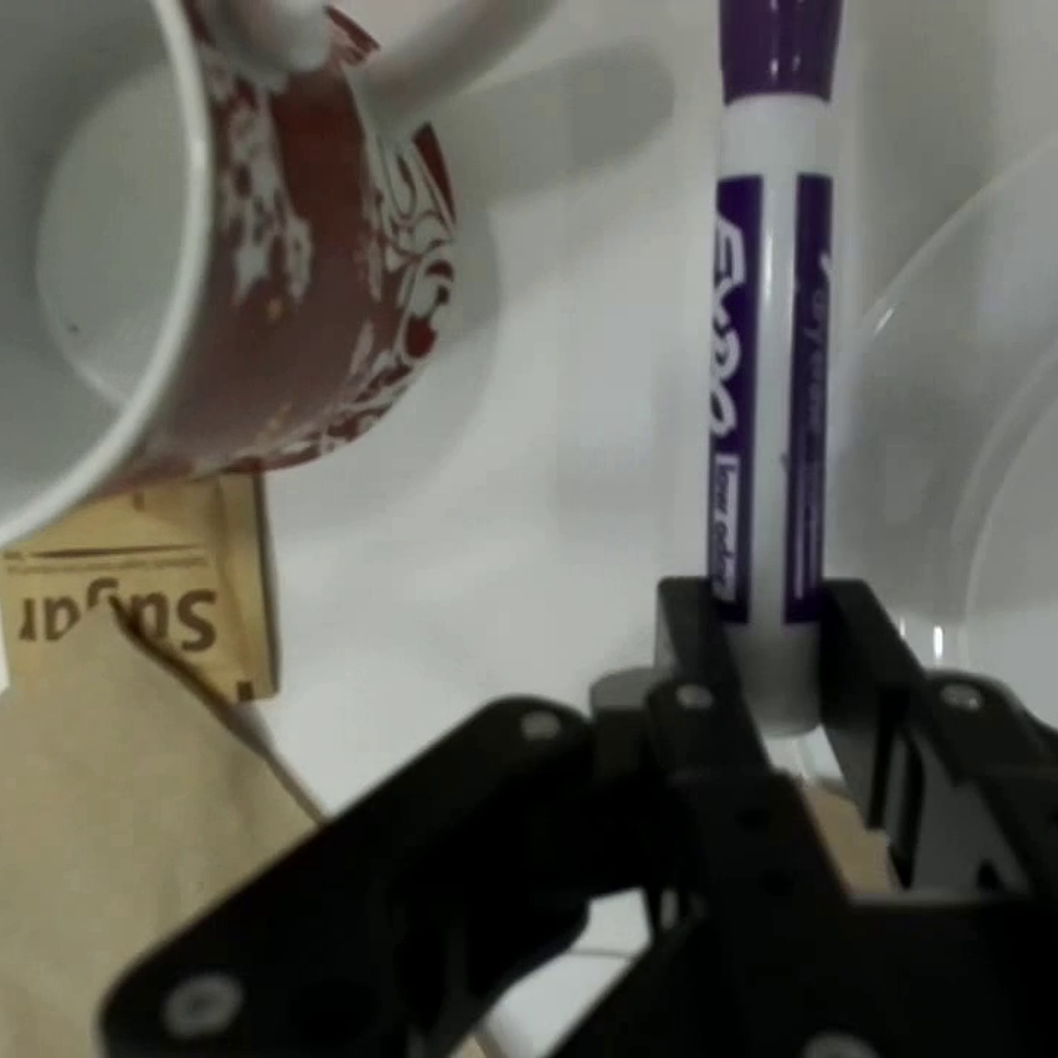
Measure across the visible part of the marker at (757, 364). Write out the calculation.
Real span ≈ 1.7 cm
Edge pixels: (712, 363), (829, 367)
Apparent span = √((829 − 712)² + (367 − 363)²) = 117 px
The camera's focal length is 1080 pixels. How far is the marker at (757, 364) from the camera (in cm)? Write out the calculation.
Depth = focal length × real span / apparent span = 1080 × 1.7 / 117 = 15.7 cm
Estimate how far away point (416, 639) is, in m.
0.219
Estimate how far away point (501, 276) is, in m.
0.201
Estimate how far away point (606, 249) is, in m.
0.196
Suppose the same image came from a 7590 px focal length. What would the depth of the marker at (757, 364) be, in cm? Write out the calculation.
Depth = focal length × real span / apparent span = 7590 × 1.7 / 117 = 110.3 cm
